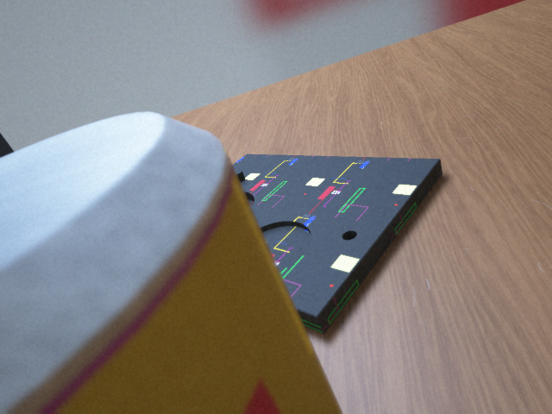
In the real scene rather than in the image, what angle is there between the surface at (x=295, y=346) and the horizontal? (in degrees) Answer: ~90 deg.
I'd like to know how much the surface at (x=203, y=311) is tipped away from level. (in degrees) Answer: ~90 deg.
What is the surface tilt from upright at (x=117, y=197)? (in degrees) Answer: ~45 deg.
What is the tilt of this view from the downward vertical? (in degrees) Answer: ~62 deg.
